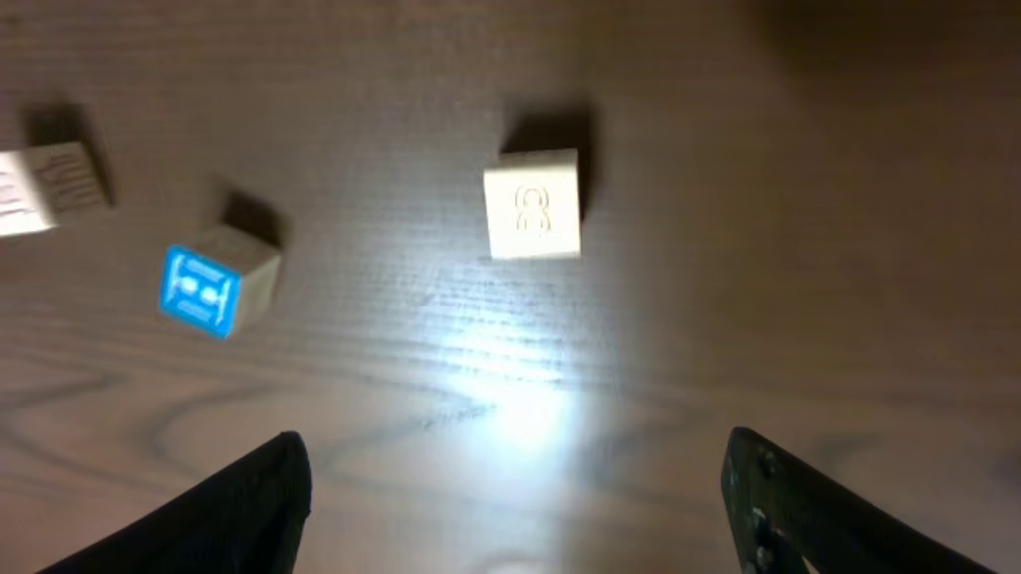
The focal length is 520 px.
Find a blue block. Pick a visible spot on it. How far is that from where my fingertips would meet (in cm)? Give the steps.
Where the fingertips would meet: at (504, 475), depth ≈ 9.5 cm
Blue block: at (200, 289), depth ≈ 19.5 cm
Ahead = object depth − fingertip depth = 19.5 − 9.5 = 10.0 cm
Right of the fingertips ≈ -11.6 cm
Down from the fingertips ≈ -3.3 cm
Straight-line distance = √(ahead² + right² + down²) = √(10.0² + (-11.6)² + (-3.3)²) = 15.7 cm
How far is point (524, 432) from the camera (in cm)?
23.6
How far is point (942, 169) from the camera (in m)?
0.170
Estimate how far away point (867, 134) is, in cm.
16.9
